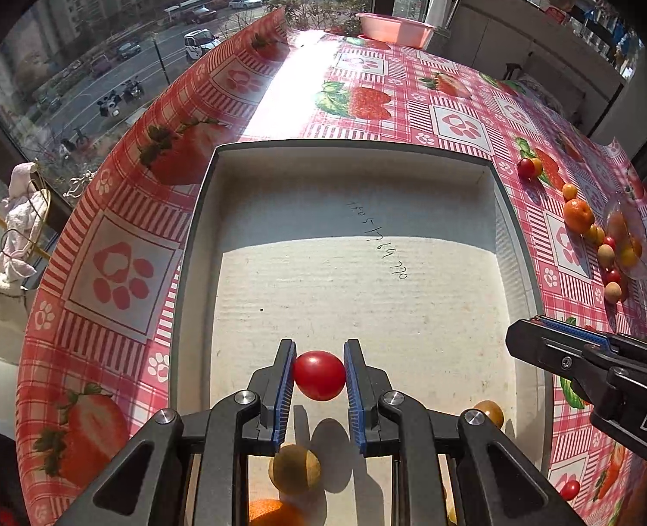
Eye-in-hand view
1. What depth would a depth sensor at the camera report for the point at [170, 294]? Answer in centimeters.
15.4 cm
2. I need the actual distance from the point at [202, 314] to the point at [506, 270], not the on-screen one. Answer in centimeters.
20.4 cm
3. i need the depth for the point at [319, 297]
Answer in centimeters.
15.3 cm
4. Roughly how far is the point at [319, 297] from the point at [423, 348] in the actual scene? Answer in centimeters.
6.8 cm
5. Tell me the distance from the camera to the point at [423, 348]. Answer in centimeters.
14.2 cm
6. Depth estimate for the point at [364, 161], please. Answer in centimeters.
17.6 cm
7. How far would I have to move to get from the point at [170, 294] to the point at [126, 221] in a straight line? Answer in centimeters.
6.4 cm
